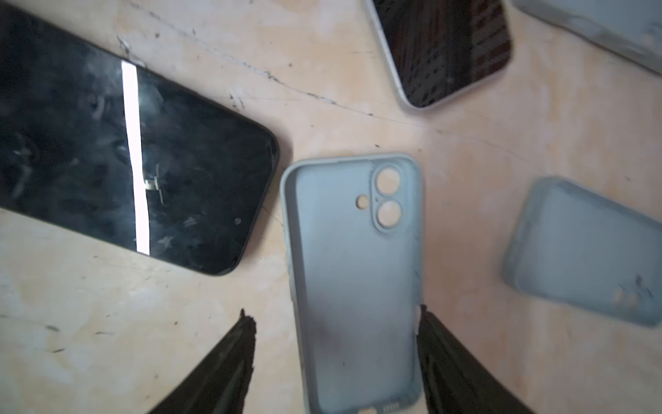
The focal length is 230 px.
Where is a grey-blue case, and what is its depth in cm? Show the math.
Position in the image: (352, 260)
Edge pixels: (291, 290), (420, 281)
Span in pixels = sqrt((420 - 291)^2 + (290 - 281)^2) = 129 px
Real span ≈ 7.9 cm
Distance from the camera = focal length * real span / span in pixels = 230 * 7.9 / 129 = 14.1 cm
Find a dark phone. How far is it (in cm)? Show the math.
Position in the image: (129, 161)
Edge pixels: (80, 232), (144, 69)
Span in pixels = sqrt((144 - 80)^2 + (232 - 69)^2) = 175 px
Real span ≈ 7.1 cm
Distance from the camera = focal length * real span / span in pixels = 230 * 7.1 / 175 = 9.3 cm
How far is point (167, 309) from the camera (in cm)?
11.9
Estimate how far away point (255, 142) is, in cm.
10.8
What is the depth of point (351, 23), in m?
0.117
